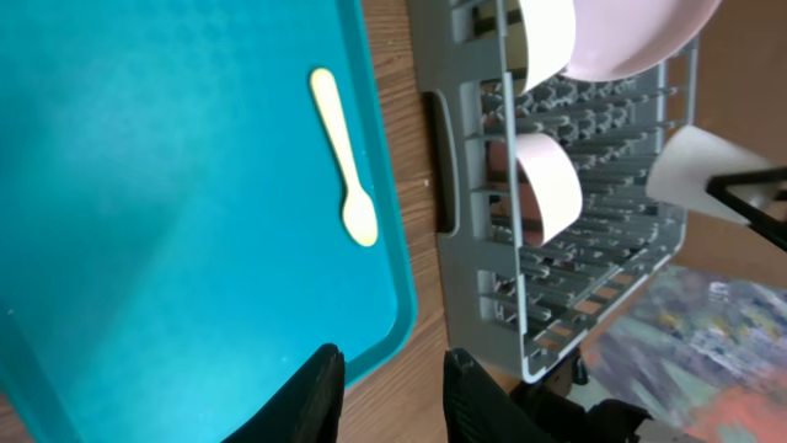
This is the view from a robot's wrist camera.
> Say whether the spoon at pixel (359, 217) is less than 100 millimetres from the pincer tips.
No
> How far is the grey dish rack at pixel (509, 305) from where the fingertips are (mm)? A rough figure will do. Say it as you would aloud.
Three hundred forty-four millimetres
